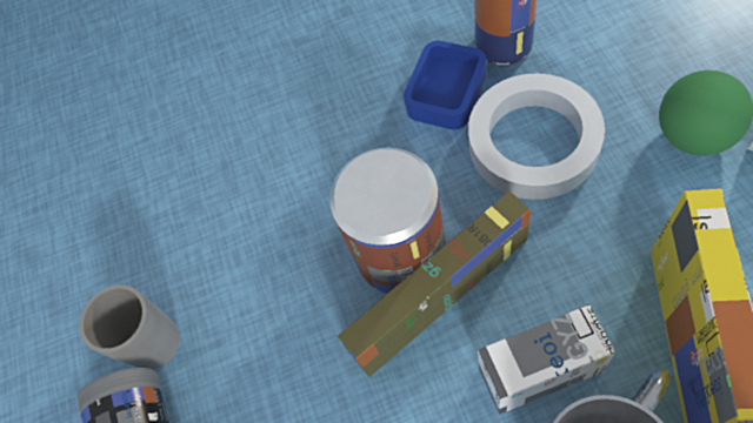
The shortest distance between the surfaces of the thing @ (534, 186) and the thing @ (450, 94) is 0.6 cm.
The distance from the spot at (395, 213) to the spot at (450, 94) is 20.0 cm.
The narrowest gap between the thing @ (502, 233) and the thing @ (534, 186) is 2.5 cm.
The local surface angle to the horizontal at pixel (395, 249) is 90 degrees.
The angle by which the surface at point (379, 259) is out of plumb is 0 degrees.
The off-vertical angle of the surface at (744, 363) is 90 degrees.
